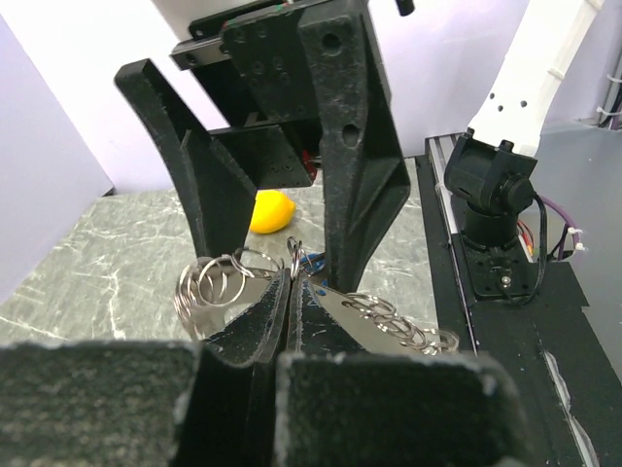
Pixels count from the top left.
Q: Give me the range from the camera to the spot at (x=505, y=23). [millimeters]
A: 589
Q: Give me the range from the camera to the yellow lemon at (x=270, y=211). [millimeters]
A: 594
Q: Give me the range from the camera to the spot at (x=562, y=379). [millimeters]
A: 355
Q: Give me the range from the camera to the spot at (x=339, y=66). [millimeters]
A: 132
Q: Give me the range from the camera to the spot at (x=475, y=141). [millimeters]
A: 415
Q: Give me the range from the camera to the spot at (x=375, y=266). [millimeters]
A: 522
